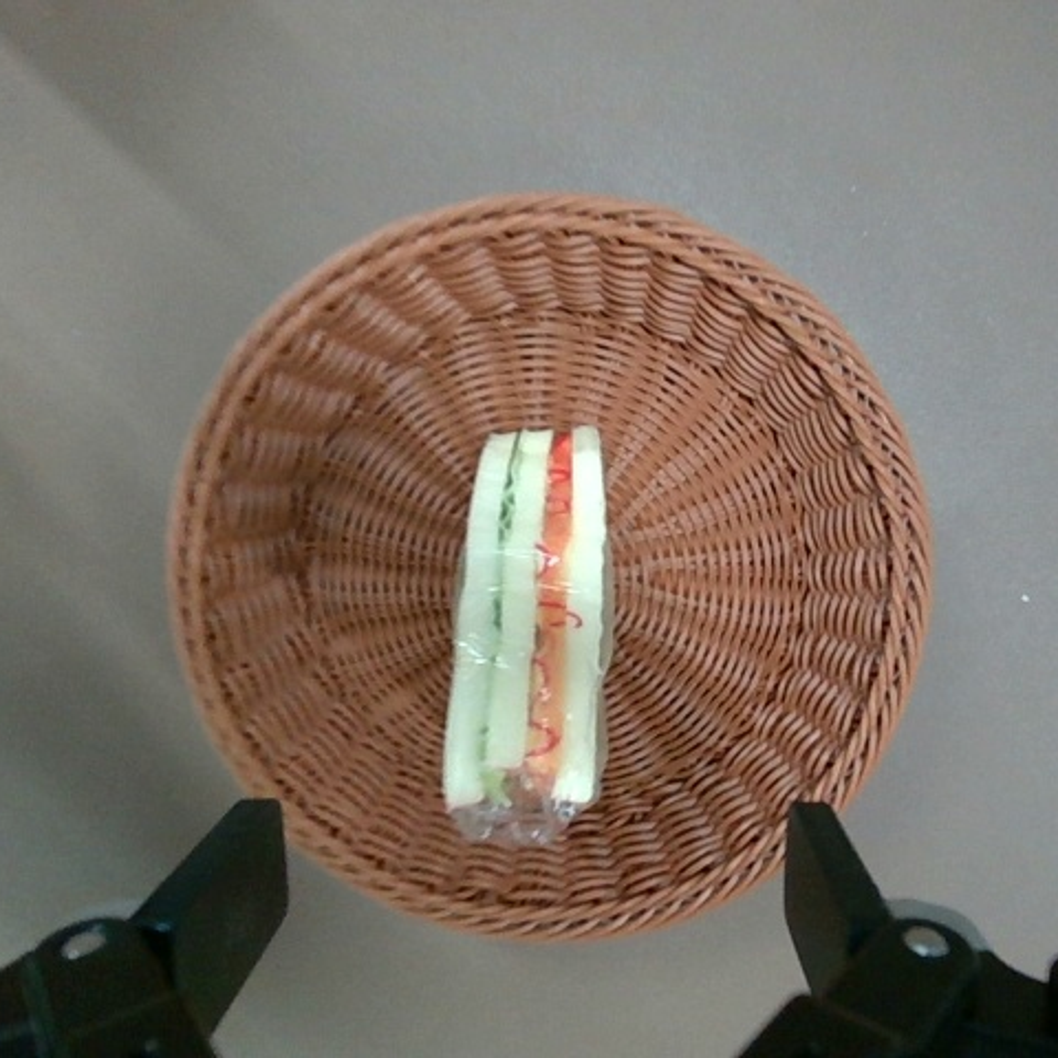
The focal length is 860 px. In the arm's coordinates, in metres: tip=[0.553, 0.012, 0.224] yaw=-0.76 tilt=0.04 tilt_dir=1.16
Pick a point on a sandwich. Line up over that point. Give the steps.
Sandwich: at (530, 662)
Spot straight below the gripper: (572, 651)
Error right in the image ≈ -0.014 m
Error up in the image ≈ -0.002 m
Image right, in the arm's axes = (cos(yaw), sin(yaw)) = (cos(-0.76), sin(-0.76)) = (0.725, -0.689)
Image up, in the arm's axes = (-sin(yaw), cos(yaw)) = (0.689, 0.725)
Move = error right × image right + error up × image up = -0.014 × (0.725, -0.689) + (-0.002) × (0.689, 0.725) = (-0.012, 0.008) m
Target = tip + move = (0.553, 0.012) + (-0.012, 0.008) = (0.541, 0.020) m
Distance to move = √((-0.012)² + 0.008²) = 0.014 m
Already lined up (within 0.02 m)? 0.014 < 0.02, so yes
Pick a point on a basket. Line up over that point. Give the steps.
Basket: at (776, 444)
Spot straight below the gripper: (572, 651)
Error right in the image ≈ 0.084 m
Error up in the image ≈ 0.066 m
Image right, in the arm's axes = (cos(yaw), sin(yaw)) = (cos(-0.76), sin(-0.76)) = (0.725, -0.689)
Image up, in the arm's axes = (-sin(yaw), cos(yaw)) = (0.689, 0.725)
Move = error right × image right + error up × image up = 0.084 × (0.725, -0.689) + 0.066 × (0.689, 0.725) = (0.106, -0.010) m
Target = tip + move = (0.553, 0.012) + (0.106, -0.010) = (0.659, 0.002) m
Distance to move = √(0.106² + (-0.010)²) = 0.106 m
Already lined up (within 0.02 m)? 0.106 ≥ 0.02, so no
